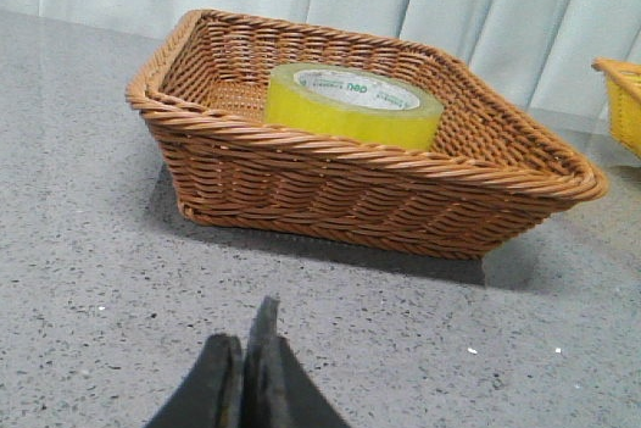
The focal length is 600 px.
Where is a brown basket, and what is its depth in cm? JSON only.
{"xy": [349, 195], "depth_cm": 29.4}
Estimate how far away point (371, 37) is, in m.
0.567
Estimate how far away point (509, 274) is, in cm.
33.3
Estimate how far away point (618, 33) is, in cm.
72.5
